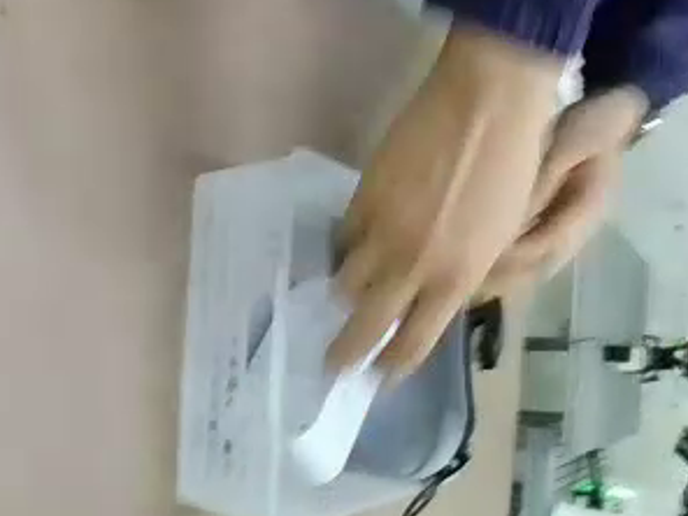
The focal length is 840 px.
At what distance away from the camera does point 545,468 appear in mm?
2083

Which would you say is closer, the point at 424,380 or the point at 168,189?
the point at 168,189

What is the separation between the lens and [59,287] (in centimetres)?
39.9

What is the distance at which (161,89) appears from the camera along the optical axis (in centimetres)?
47.2

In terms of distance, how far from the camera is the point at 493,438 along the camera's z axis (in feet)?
3.336

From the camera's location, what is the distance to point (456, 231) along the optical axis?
42.8cm

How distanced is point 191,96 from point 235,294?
0.413 feet

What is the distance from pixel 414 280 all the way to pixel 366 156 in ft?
0.907

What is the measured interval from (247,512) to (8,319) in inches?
6.72

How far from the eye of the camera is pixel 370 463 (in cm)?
60.1

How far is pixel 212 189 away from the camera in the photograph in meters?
0.487

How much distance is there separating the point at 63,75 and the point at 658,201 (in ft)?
11.159

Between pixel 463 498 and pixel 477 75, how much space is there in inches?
25.35

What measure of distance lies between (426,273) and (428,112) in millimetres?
83

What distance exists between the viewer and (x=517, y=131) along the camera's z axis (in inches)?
16.39

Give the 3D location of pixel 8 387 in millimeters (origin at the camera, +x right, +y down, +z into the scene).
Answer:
(-157, 57, 368)

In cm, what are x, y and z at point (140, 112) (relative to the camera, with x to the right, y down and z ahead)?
(-11.1, -8.3, 45.6)

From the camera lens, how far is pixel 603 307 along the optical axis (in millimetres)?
2200

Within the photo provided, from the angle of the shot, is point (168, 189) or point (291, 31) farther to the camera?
point (291, 31)

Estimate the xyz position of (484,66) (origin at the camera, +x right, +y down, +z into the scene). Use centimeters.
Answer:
(6.9, -9.7, 40.9)
